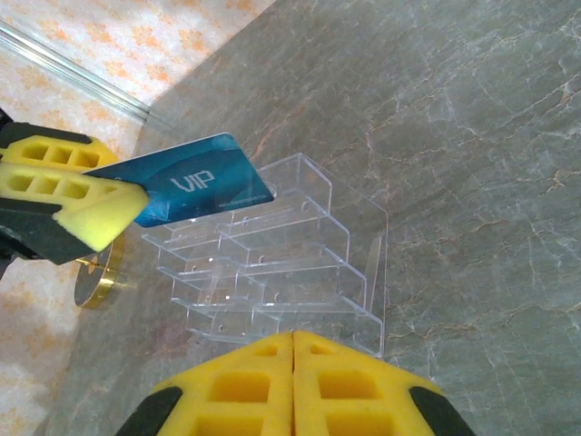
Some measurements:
Looking at the image, how far left or right of the fingertips is the credit card at column 204, row 186? -> Compared with the fingertips, the credit card at column 204, row 186 sits off to the side by 4.5 cm to the left.
How far ahead of your fingertips is the credit card at column 204, row 186, counting only the way the gripper faces? -> Projected onto the approach axis, the distance from the fingertips to the credit card at column 204, row 186 comes to 9.7 cm.
